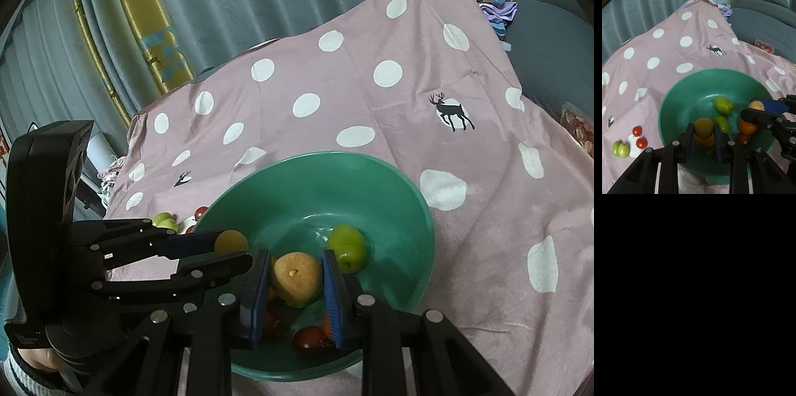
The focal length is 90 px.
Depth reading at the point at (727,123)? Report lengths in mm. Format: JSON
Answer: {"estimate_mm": 165}
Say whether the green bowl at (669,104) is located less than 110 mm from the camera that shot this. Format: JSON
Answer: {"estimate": false}
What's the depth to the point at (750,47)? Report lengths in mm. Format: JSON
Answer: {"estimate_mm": 428}
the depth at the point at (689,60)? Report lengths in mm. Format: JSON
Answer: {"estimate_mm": 384}
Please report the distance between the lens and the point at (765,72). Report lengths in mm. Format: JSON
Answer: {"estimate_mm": 305}
